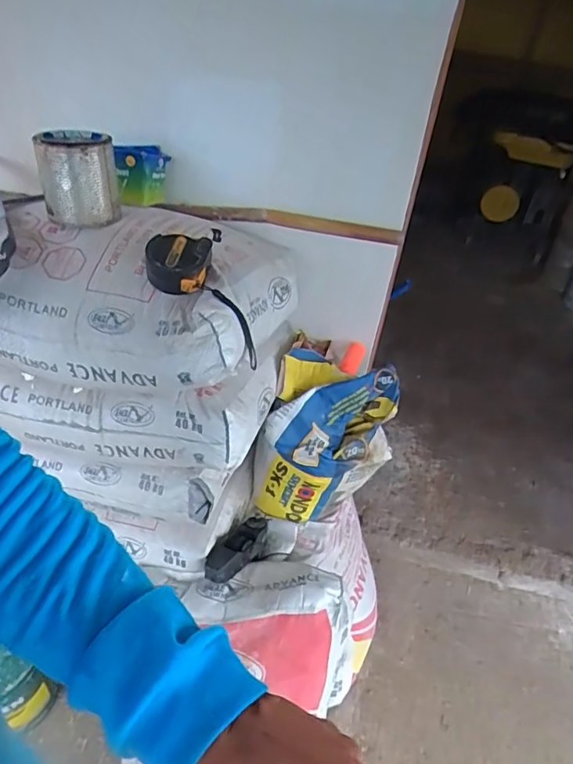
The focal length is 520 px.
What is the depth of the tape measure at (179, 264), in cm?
64.9
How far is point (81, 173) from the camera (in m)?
0.661
